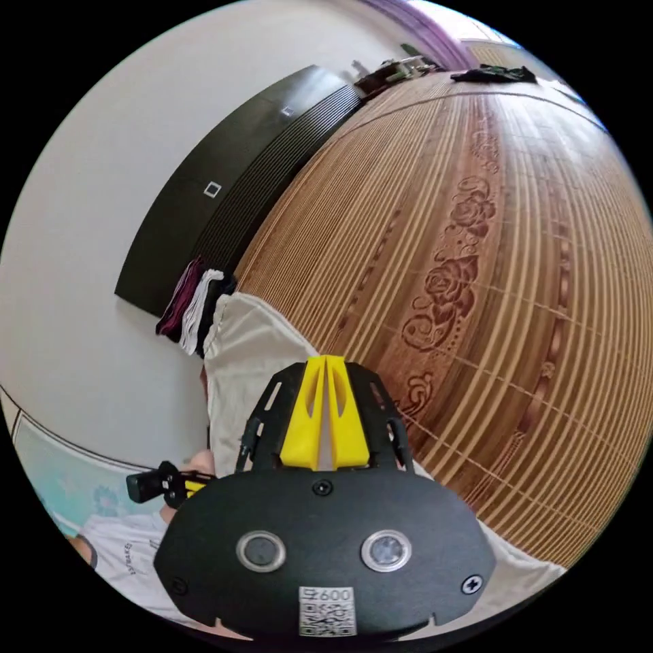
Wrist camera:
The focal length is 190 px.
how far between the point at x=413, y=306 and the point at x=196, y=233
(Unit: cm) approximately 193.1 centimetres
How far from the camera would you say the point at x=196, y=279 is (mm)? approximately 1042 millimetres
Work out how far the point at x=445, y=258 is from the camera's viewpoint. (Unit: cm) approximately 28.2 centimetres
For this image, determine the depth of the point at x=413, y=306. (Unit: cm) approximately 30.7 centimetres
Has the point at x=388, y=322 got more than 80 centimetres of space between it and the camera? nope
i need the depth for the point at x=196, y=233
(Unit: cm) approximately 140.6 centimetres
